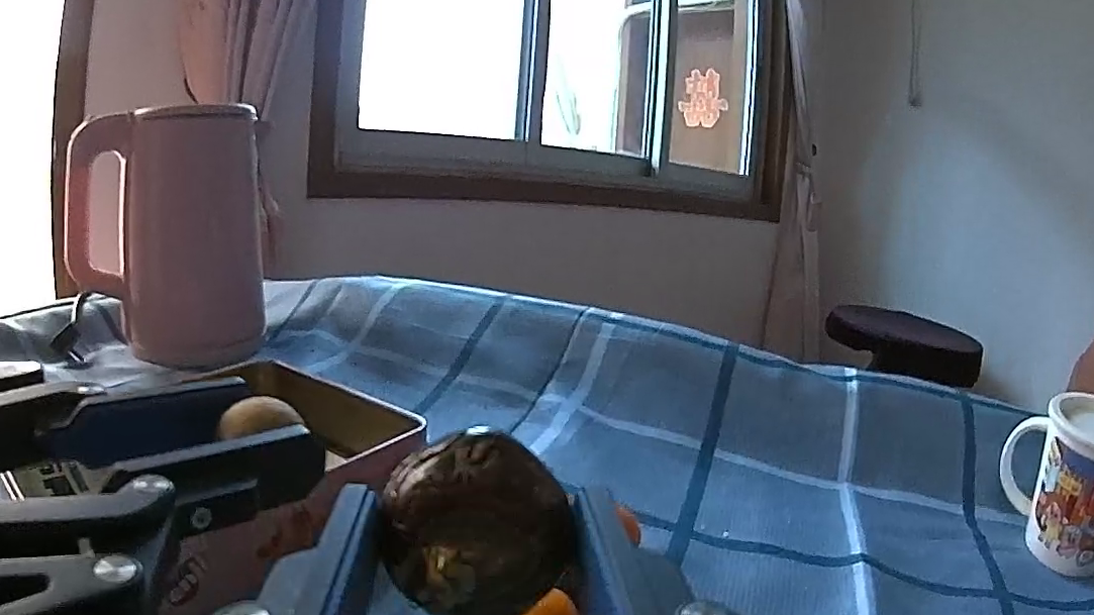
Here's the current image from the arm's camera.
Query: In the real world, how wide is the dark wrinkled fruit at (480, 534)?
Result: 3.6 centimeters.
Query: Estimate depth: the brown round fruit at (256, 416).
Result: 14.8 centimeters.
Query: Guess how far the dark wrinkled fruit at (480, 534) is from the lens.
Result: 10.7 centimeters.
